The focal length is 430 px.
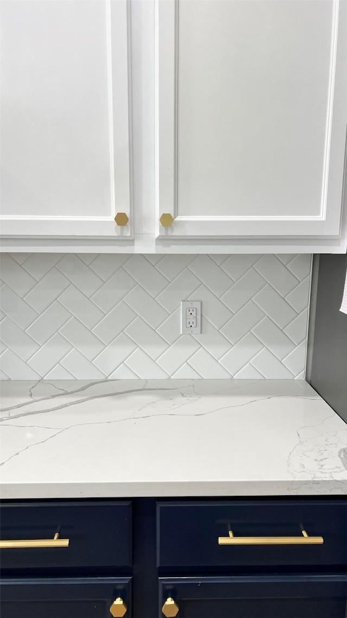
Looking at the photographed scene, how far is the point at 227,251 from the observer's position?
1152 millimetres

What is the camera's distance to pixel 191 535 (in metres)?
0.94

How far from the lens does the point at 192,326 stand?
58.0 inches

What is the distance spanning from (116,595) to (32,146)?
107 cm

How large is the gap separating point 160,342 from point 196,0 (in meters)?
0.97

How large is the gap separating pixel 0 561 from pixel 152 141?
3.40 ft

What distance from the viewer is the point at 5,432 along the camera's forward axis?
44.4 inches

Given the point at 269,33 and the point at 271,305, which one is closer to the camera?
the point at 269,33

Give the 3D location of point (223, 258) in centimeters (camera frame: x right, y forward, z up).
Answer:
(17, 144, 17)

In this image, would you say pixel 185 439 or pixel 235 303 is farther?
pixel 235 303

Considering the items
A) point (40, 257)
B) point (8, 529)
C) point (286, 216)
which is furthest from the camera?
point (40, 257)

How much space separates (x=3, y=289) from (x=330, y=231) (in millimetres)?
1040

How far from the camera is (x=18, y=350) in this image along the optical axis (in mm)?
1478

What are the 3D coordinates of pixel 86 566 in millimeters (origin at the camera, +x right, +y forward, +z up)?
(-191, 946, -563)

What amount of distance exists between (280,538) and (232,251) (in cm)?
69

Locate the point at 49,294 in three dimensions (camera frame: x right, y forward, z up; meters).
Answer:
(-0.42, 1.46, 0.05)

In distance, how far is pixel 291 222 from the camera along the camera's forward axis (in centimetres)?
112

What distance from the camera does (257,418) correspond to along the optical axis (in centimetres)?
121

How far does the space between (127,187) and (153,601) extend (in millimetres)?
983

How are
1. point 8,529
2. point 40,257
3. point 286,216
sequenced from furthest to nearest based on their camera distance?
point 40,257 → point 286,216 → point 8,529

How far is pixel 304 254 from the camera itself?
1.45m

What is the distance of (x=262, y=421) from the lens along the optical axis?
3.92 ft
